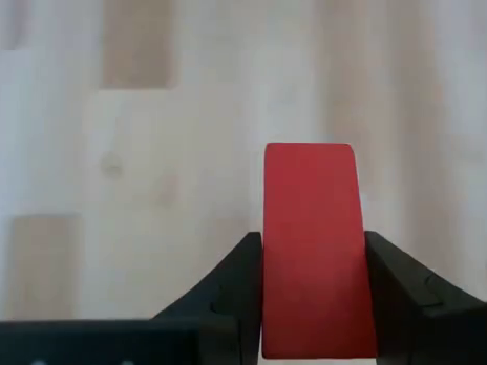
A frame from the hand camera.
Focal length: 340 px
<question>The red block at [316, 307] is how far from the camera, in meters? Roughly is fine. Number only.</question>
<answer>0.09</answer>
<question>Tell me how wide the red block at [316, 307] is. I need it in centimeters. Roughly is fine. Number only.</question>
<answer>3</answer>
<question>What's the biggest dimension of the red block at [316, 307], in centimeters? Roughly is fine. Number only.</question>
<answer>6</answer>
